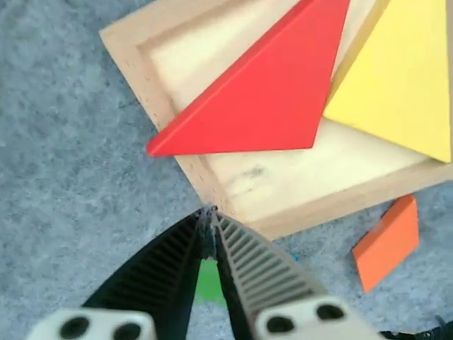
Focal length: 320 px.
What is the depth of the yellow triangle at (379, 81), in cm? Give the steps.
Physical size: about 4.3 cm
Endpoints: (335, 81), (447, 81)
Size in pixels = 447 - 335 = 112 px
Depth = focal length * physical size / size in pixels = 320 * 4.3 / 112 = 12.3 cm
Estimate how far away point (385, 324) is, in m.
0.239
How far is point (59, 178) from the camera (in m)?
0.148
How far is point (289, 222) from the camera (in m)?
0.163
